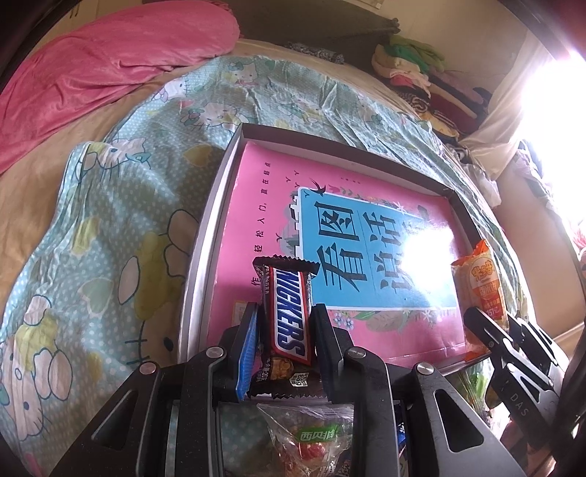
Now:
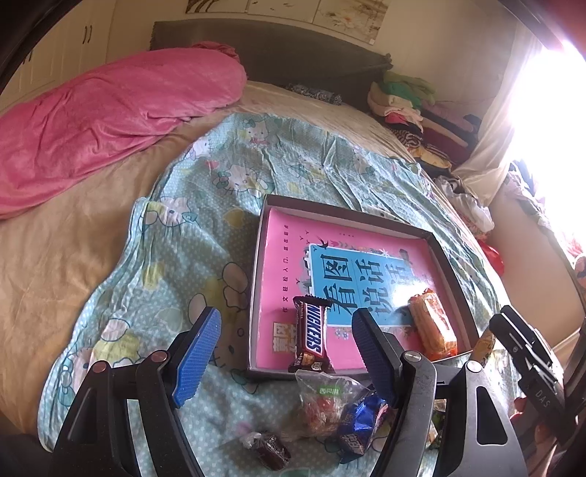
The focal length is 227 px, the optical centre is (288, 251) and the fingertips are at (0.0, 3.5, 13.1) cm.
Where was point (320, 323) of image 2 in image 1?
[301, 301]
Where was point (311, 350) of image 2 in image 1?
[287, 352]
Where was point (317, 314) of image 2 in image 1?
[294, 286]
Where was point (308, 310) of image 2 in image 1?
[278, 279]
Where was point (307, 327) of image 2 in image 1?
[277, 309]
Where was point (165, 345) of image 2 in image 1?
[80, 334]
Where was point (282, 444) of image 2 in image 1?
out of view
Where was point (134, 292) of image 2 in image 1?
[60, 259]
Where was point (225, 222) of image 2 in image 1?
[183, 160]
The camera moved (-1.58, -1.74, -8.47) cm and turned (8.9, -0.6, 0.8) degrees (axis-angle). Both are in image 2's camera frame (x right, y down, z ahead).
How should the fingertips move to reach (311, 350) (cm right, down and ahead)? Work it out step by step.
Same point in image 1: (287, 352)
Lens distortion: small
With the camera's turn undone = (287, 352) rotated by (-8.9, 0.6, -0.8) degrees = (291, 398)
Parallax in y = 398 - 350 = 48 px
Pixels from centre = 398 - 251 = 147 px
Depth = (focal length × move down - pixels from centre × move ahead) / parallax = (227 × (-1.74) - 147 × (-8.47)) / 48 = (-394.98 - (-1245.09)) / 48 = 850.11 / 48 = 17.7 cm
Right of the camera ≈ 2.0 cm
Down from the camera ≈ 8.3 cm
Offset = (right, down, depth) - fingertips = (2.0, 8.3, 17.7) - (0.0, 3.5, 13.1) = (2.0, 4.8, 4.6) cm
Is that point where the fingertips would close? no
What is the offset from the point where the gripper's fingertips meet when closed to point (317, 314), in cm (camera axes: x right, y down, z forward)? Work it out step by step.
Same point in image 1: (294, 286)
Lens distortion: too large to triangulate
Depth ≈ 21.0 cm
Right of the camera ≈ 2.7 cm
Down from the camera ≈ 6.0 cm
Offset = (right, down, depth) - fingertips = (2.7, 6.0, 21.0) - (0.0, 3.5, 13.1) = (2.7, 2.5, 7.9) cm
Is that point where the fingertips would close? no
